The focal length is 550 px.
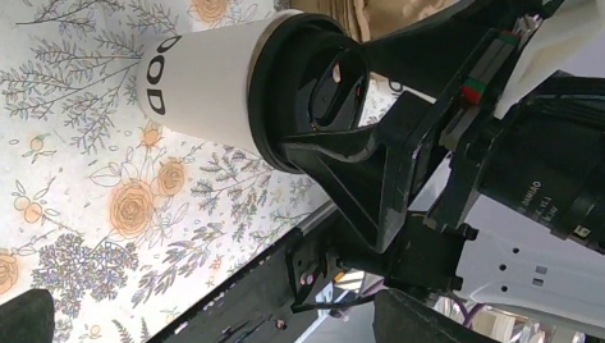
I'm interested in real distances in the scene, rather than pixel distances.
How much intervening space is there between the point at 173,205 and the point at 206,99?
126 mm

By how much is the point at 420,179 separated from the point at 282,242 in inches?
13.42

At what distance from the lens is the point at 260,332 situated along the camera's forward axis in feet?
1.739

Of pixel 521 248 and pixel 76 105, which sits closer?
pixel 76 105

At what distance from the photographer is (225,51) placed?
1.030 ft

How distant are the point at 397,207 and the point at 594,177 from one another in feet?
0.229

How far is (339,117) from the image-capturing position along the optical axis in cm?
32.7

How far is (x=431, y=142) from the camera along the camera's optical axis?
20.3 centimetres

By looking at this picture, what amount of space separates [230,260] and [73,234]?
168mm

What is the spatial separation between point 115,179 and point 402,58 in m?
0.201

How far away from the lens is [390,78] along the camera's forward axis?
32.8 centimetres

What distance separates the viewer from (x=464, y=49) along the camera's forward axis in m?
0.279

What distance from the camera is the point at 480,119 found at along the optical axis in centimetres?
20.3

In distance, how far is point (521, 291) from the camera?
0.490 meters

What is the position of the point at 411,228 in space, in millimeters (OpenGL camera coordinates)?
(103, -56, -548)

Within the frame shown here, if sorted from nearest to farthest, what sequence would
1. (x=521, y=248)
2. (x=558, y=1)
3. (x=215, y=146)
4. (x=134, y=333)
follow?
(x=558, y=1) < (x=134, y=333) < (x=215, y=146) < (x=521, y=248)

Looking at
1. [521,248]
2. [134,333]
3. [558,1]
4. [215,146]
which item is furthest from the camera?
[521,248]

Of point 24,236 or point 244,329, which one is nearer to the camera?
point 24,236

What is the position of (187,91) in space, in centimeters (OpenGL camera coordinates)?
(-7.1, 4.9, -33.4)

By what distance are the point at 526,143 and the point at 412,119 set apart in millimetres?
55

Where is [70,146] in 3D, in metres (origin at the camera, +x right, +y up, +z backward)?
(-0.148, 0.017, -0.337)

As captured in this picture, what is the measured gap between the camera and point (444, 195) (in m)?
0.244
